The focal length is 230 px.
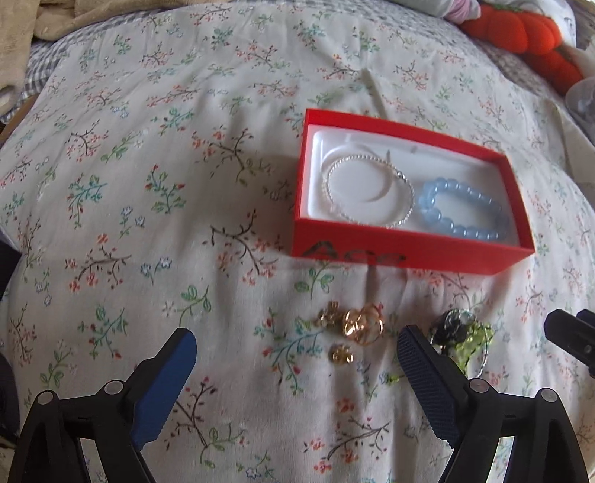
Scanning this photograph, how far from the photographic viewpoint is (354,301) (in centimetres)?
18.7

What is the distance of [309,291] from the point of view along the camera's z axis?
185 mm

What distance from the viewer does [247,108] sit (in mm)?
243

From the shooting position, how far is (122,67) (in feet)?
0.97

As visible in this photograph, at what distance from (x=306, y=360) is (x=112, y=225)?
0.18 metres

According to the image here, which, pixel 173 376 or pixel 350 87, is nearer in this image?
pixel 173 376

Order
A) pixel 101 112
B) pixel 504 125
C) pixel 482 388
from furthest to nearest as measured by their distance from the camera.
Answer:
pixel 504 125
pixel 101 112
pixel 482 388

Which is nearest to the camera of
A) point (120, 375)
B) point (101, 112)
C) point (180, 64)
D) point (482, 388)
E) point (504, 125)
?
point (482, 388)

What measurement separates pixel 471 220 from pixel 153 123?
0.30m

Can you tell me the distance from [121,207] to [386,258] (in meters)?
0.21

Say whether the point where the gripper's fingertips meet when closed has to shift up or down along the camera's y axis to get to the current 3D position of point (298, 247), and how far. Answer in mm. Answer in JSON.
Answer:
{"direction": "up", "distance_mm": 36}

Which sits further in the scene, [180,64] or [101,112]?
[180,64]

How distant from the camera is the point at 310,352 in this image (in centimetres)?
17.0

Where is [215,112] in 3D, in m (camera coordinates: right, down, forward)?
(-0.083, -0.139, 0.239)

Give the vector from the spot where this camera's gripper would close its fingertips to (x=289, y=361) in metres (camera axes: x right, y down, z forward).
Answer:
(-0.005, 0.037, 0.035)

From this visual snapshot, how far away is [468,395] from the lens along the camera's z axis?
0.06m

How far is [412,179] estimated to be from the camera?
185 millimetres

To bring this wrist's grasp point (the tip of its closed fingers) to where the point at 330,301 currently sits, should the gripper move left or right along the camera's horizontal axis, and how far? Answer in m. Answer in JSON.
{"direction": "right", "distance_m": 0.022}

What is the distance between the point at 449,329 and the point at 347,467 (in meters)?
0.12

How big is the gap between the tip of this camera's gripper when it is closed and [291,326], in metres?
0.05

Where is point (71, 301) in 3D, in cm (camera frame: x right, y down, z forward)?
(-17.6, 4.0, 15.4)

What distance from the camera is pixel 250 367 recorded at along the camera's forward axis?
16.1 cm

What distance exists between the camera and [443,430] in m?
0.06

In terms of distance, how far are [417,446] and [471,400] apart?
0.12m

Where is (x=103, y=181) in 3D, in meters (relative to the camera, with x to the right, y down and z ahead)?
(-0.177, -0.062, 0.195)

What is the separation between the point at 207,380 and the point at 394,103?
1.086 ft
